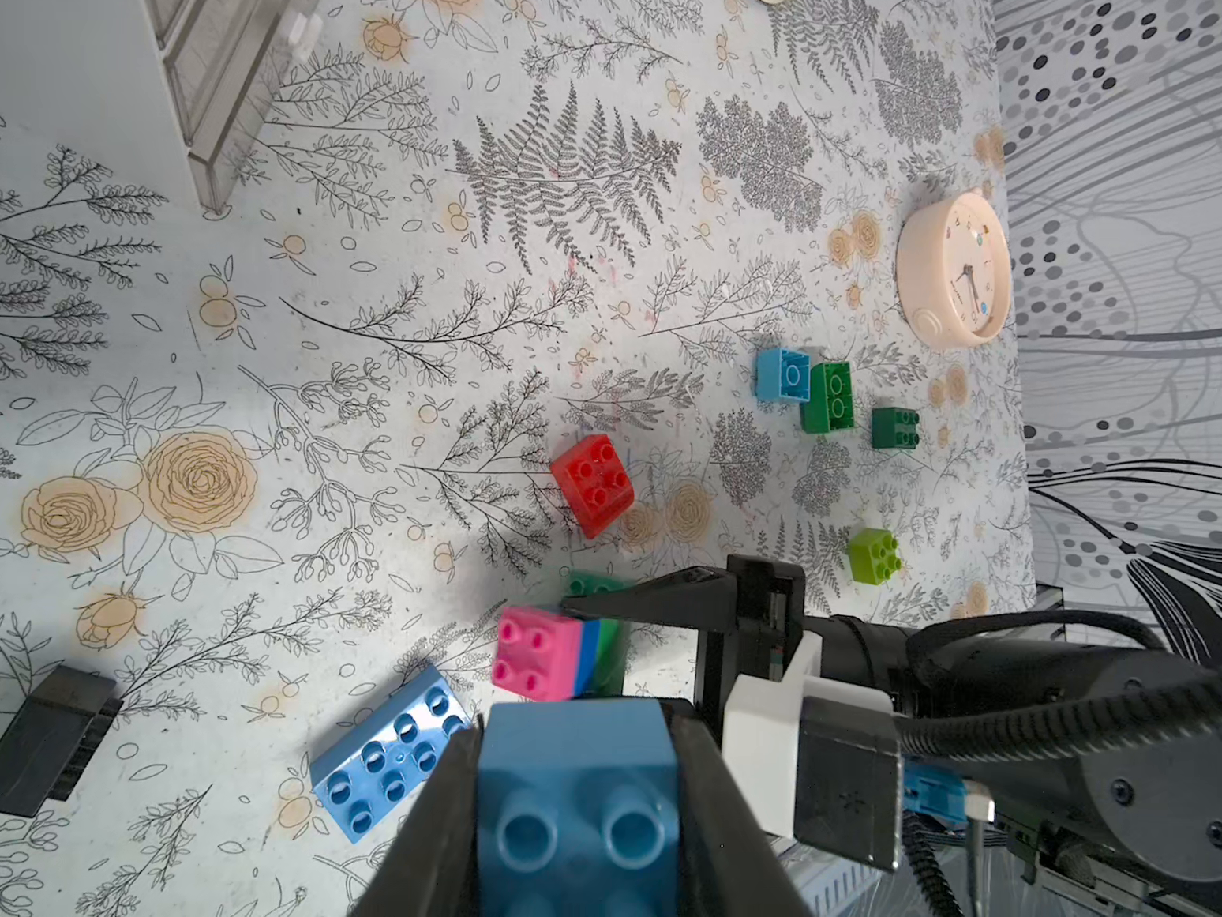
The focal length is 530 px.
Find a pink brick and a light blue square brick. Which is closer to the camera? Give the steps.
Pink brick: at (537, 635), depth ~ 22.5 cm
Light blue square brick: at (779, 366), depth ~ 35.9 cm
Compare the depths: 22.5 < 35.9
Closer to the camera: pink brick
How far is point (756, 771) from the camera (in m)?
0.144
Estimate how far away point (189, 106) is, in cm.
16.0
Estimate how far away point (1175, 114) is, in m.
0.529
